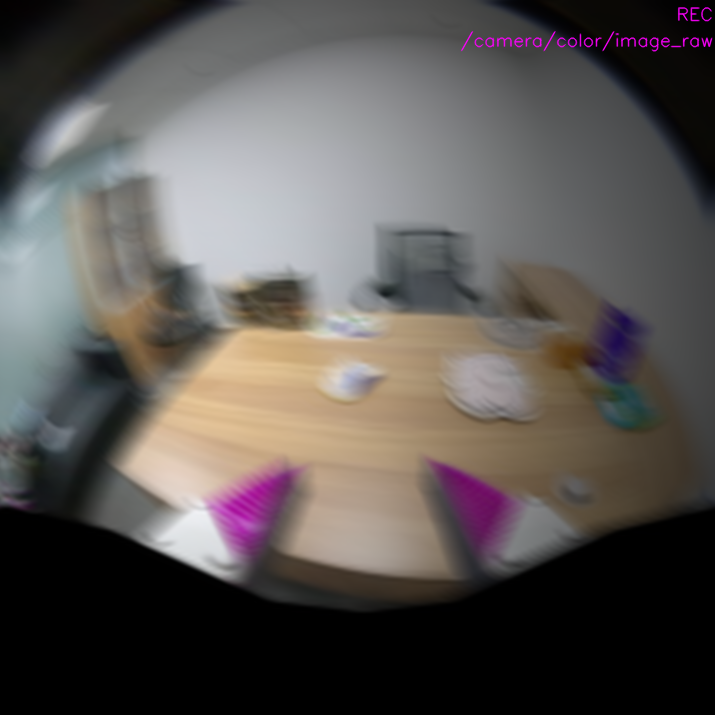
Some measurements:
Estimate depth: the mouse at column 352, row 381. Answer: 38.7 cm.
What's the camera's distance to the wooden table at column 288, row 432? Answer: 33.2 cm.
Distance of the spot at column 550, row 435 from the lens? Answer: 27.7 cm.
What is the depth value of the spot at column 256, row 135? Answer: 109.6 cm.
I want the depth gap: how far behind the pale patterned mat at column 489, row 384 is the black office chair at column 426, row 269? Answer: 53.2 cm.
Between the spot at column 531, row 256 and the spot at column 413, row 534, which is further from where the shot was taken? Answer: The spot at column 531, row 256.
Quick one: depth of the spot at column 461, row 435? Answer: 30.4 cm.
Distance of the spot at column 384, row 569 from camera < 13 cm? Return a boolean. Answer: False
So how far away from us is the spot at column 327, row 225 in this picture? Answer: 132.3 cm.
